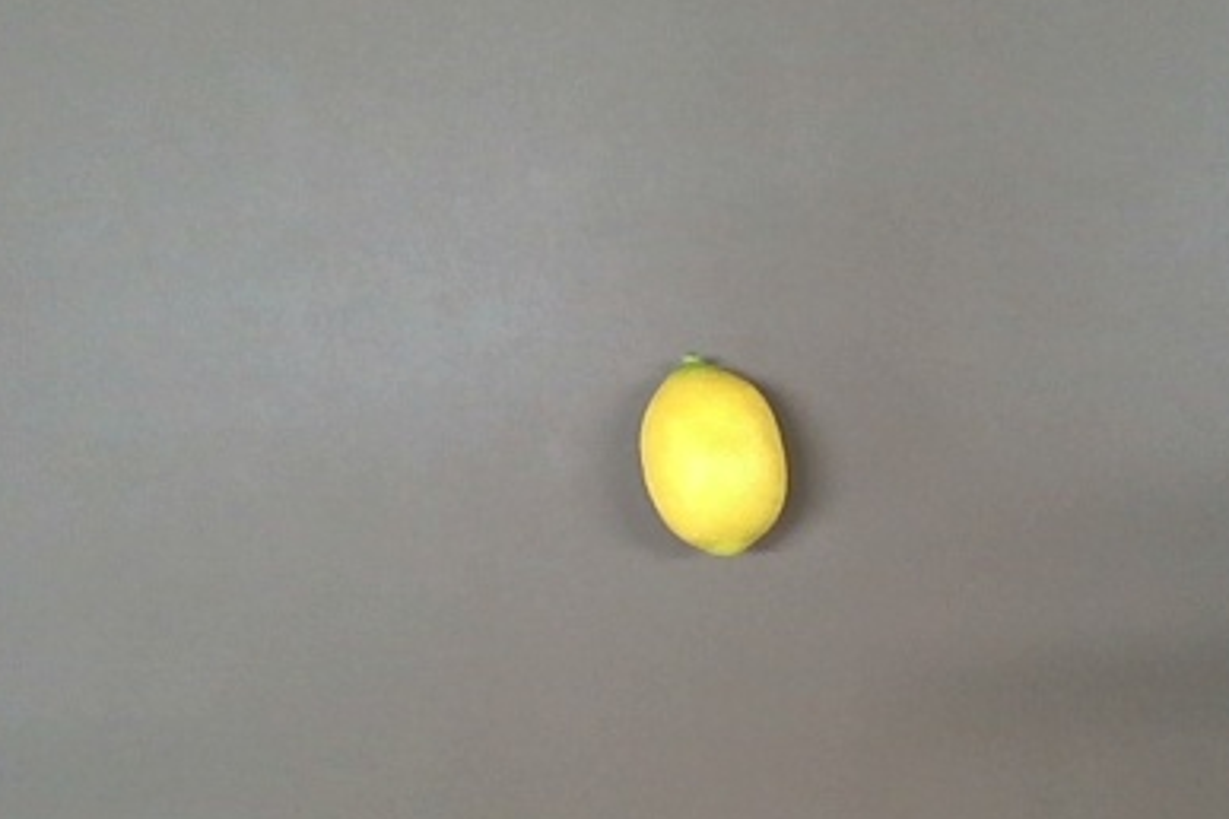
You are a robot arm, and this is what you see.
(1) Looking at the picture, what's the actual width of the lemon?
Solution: 6 cm.
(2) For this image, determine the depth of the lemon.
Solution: 55 cm.
